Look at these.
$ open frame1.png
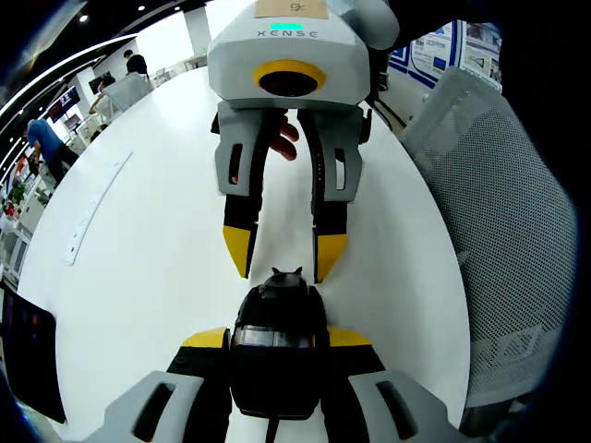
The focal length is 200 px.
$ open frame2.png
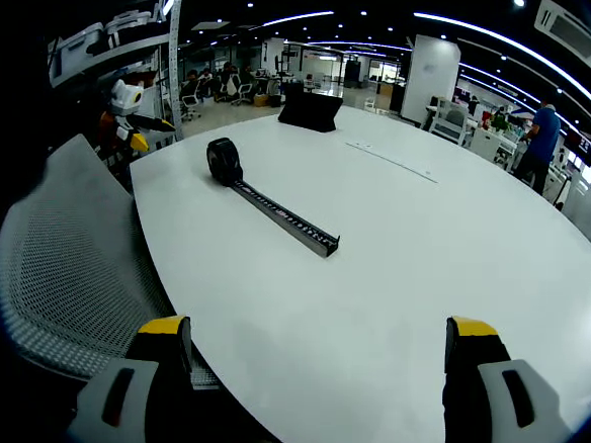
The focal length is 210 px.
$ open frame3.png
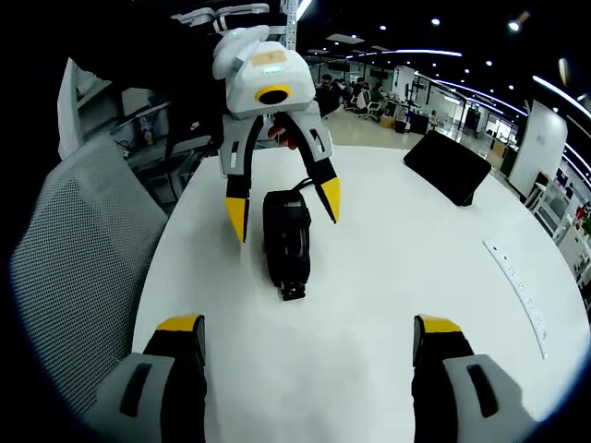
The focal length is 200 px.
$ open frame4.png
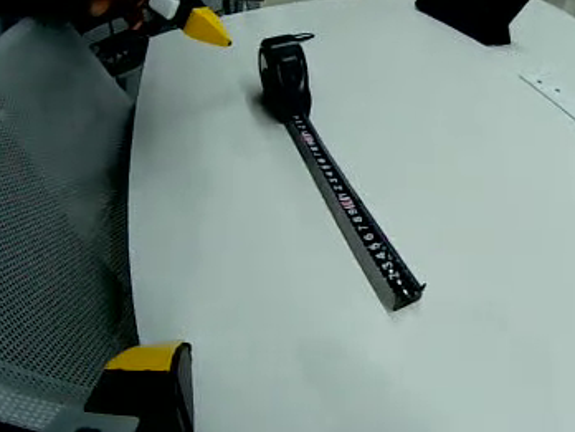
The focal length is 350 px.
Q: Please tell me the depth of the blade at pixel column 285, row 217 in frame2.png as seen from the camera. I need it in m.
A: The blade at pixel column 285, row 217 in frame2.png sits about 0.33 m away.
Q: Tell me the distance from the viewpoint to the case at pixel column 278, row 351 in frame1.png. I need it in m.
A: Maybe 0.07 m.
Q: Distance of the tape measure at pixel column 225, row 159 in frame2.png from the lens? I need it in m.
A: 0.38 m from the camera.
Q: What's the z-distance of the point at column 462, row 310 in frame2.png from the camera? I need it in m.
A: Approximately 0.21 m.
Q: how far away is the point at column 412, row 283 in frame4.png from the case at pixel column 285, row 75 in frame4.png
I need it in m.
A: I'd say 0.25 m.
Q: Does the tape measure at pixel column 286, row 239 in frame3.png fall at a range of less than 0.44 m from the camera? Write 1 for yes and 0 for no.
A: 1
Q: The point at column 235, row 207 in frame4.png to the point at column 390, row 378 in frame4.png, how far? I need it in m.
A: 0.20 m
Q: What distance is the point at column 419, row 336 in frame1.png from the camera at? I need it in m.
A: 0.13 m from the camera.
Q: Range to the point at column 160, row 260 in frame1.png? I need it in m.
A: That's 0.19 m.
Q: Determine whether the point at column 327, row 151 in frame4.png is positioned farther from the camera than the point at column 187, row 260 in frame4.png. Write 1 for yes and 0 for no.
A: 1
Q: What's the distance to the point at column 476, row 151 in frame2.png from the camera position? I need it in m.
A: Its depth is about 2.10 m.
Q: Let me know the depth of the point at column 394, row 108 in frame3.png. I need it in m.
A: I'd say 3.75 m.
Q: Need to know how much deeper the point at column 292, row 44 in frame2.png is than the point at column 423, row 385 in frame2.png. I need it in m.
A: I'd say 4.64 m.
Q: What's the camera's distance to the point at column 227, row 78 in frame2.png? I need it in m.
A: It's about 4.42 m away.
